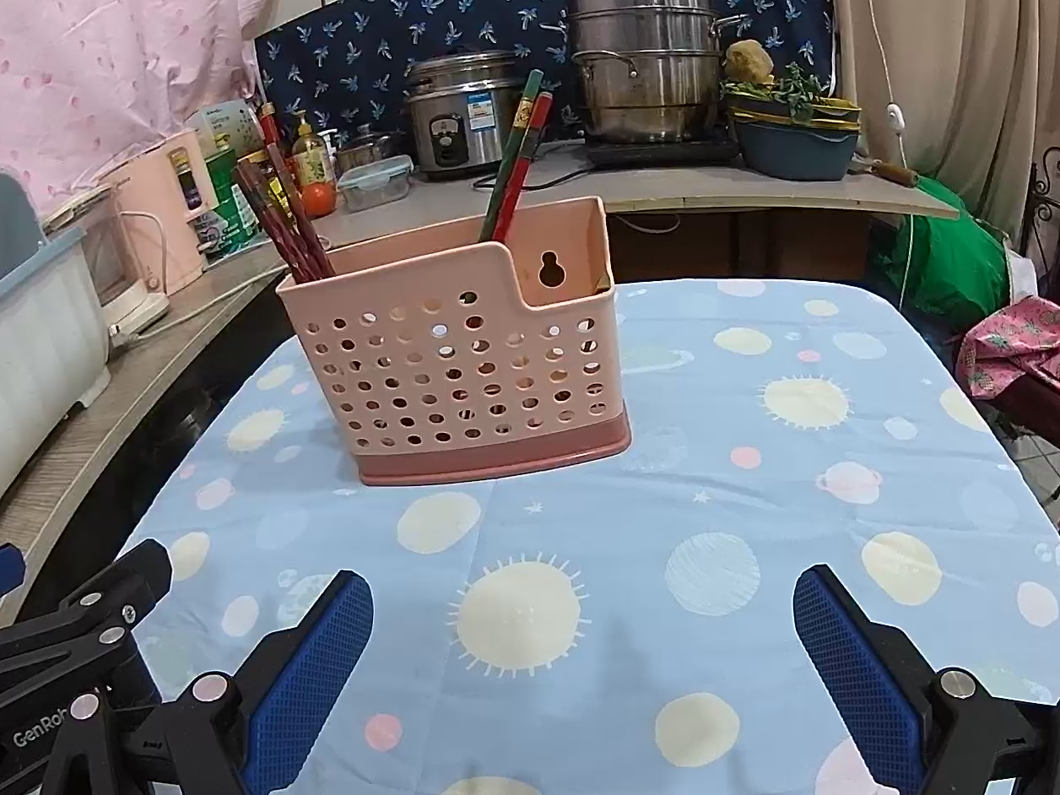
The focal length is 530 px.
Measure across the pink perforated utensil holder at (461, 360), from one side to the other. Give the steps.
Real size ≈ 16.0 cm
Opposite edges: (435, 224), (483, 477)
Size in the image = √((483 - 435)² + (477 - 224)²) = 258 px
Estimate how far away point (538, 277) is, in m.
0.314
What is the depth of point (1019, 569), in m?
0.212
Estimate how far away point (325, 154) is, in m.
0.977
